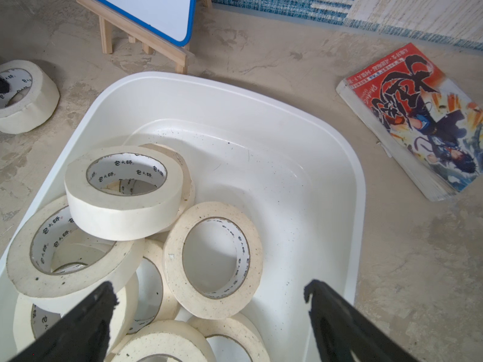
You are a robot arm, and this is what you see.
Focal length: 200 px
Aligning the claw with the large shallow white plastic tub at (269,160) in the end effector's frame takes 0.085 metres right and 0.029 metres down.
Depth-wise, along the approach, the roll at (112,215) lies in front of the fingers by 0.084 metres.
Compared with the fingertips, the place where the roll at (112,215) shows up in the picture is higher.
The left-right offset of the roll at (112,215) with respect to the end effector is 0.090 metres left.
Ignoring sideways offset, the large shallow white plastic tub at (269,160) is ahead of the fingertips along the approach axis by 0.232 metres.
